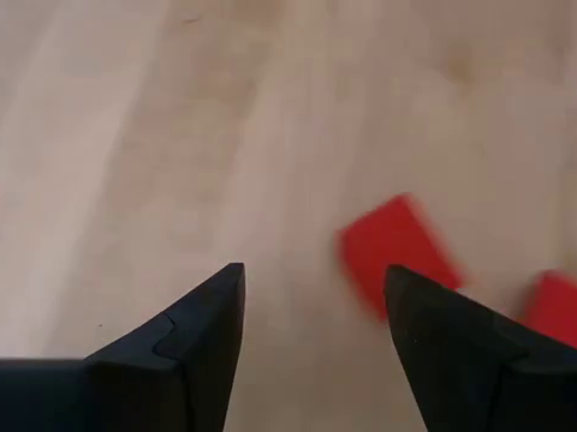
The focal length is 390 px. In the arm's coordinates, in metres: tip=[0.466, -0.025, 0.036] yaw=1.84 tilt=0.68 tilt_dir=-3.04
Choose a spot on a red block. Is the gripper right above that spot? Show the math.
Red block: pixel (388, 239)
Where the gripper would land: (294, 301)
Gap right in the picture ≈ 0.030 m
Gap up in the picture ≈ 0.020 m
Picture right, in the arm's axes = (cos(yaw), sin(yaw)) = (cos(1.84), sin(1.84)) = (-0.266, 0.964)
Picture up, in the arm's axes = (-sin(yaw), cos(yaw)) = (-0.964, -0.266)
Move = gap right × picture right + gap up × picture up = 0.030 × (-0.266, 0.964) + 0.020 × (-0.964, -0.266) = (-0.027, 0.024) m
New position = tip + move = (0.466, -0.025) + (-0.027, 0.024) = (0.439, -0.001) m
Length of the move = √((-0.027)² + 0.024²) = 0.036 m
Lined up (within 0.02 m)? 0.036 ≥ 0.02, so no
